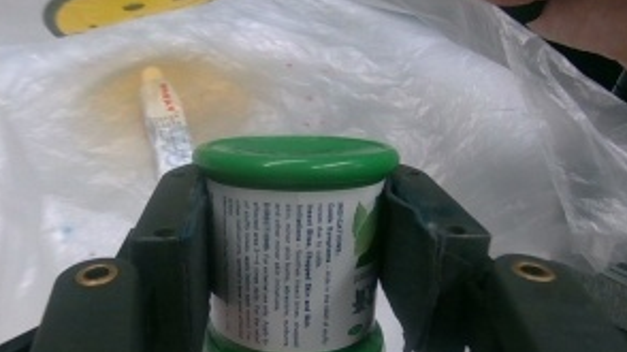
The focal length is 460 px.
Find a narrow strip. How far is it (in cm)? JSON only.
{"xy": [167, 124], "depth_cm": 26.4}
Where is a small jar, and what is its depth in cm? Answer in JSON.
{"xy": [295, 263], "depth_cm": 7.7}
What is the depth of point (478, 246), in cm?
6.5
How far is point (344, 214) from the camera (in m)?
0.07
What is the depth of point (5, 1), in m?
0.34
